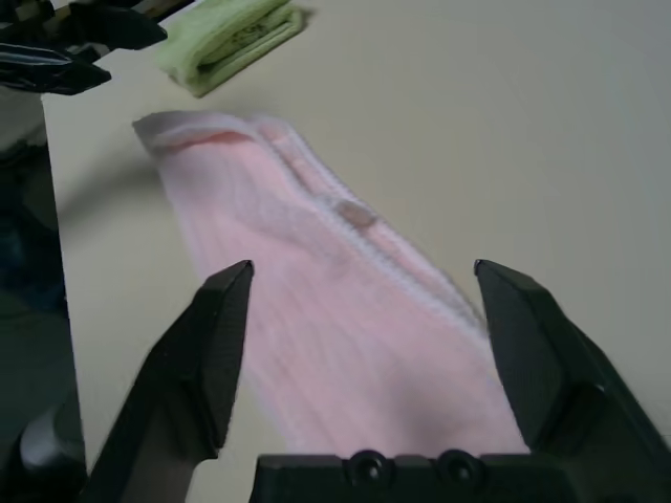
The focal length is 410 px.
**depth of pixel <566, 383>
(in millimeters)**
78

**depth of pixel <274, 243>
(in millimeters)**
288

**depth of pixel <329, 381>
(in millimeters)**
226

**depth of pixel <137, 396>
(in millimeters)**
75

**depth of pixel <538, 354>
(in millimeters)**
89

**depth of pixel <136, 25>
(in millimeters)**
315

